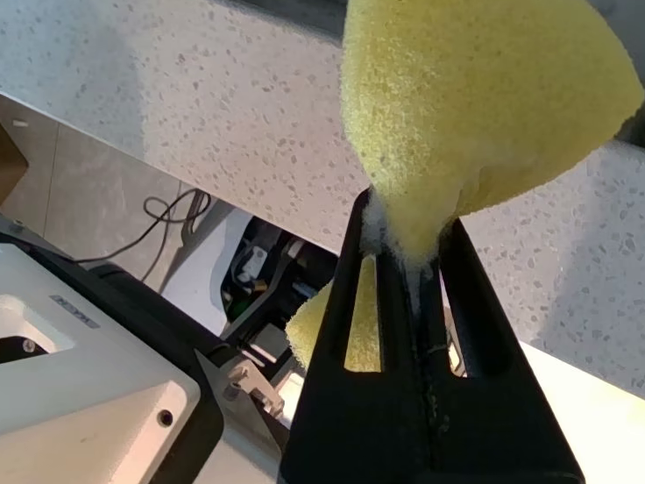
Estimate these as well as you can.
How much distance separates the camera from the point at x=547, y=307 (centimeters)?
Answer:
25.8 cm.
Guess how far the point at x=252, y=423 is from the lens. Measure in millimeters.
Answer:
Around 382 mm.
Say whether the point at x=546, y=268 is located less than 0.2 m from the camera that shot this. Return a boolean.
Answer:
false
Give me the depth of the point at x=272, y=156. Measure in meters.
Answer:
0.297 m from the camera.
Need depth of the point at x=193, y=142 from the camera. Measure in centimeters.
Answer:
It's 31.5 cm away.
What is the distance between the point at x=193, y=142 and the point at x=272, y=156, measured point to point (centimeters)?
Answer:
5.0 cm
